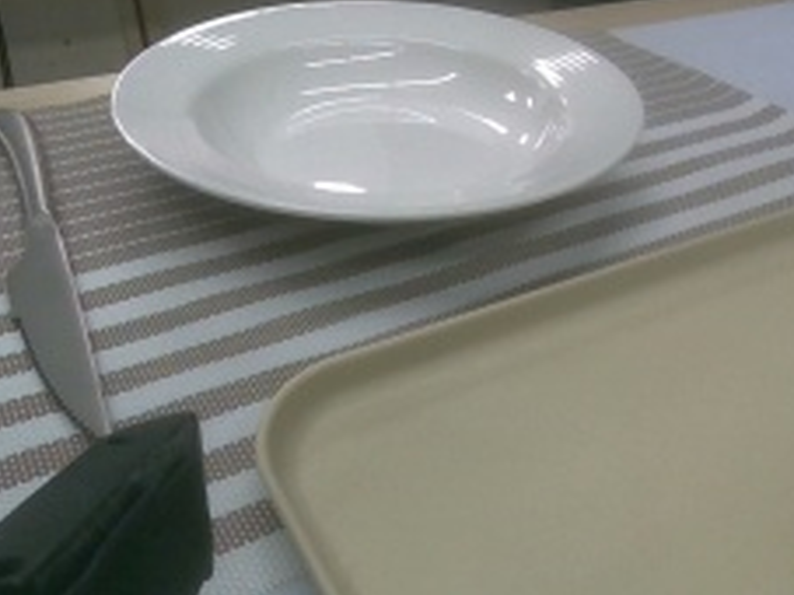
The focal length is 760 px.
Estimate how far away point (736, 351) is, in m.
0.245
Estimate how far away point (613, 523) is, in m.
0.194
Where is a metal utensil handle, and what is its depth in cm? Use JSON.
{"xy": [5, 120], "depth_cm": 32.9}
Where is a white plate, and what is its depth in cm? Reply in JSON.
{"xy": [355, 110], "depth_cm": 35.5}
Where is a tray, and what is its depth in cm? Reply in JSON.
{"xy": [547, 467], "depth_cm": 20.6}
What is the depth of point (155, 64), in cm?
31.4
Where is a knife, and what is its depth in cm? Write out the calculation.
Location: (40, 278)
Edge pixels: (9, 283), (66, 268)
Apparent size = sqrt((66 - 9)^2 + (283 - 268)^2) = 59 px
Real size: about 1.8 cm
Depth = focal length * real size / apparent size = 760 * 1.8 / 59 = 23.2 cm
